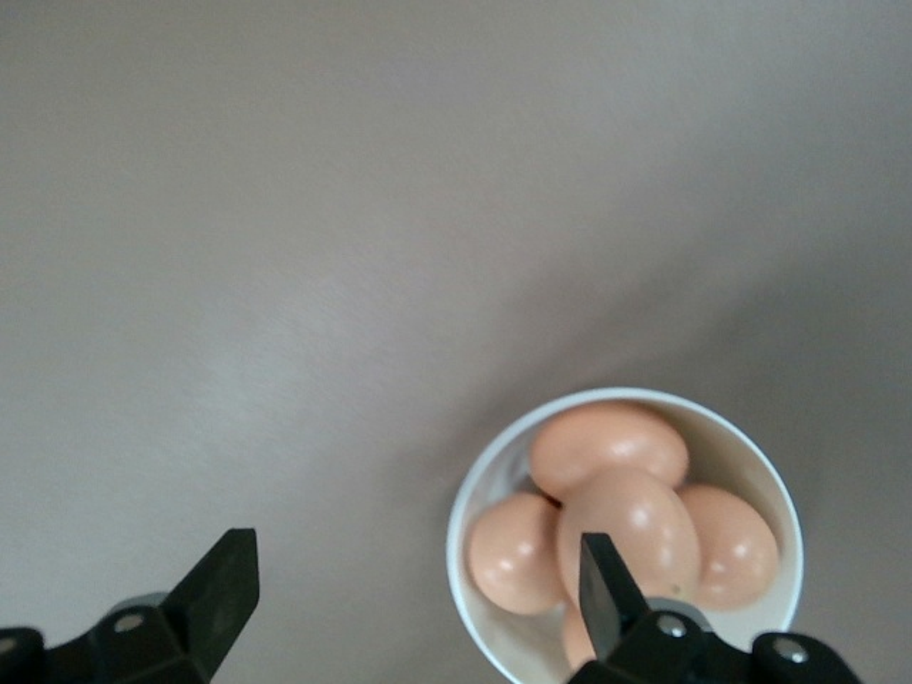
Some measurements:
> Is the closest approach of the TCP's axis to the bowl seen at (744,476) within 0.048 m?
no
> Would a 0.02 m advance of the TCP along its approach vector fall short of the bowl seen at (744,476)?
yes
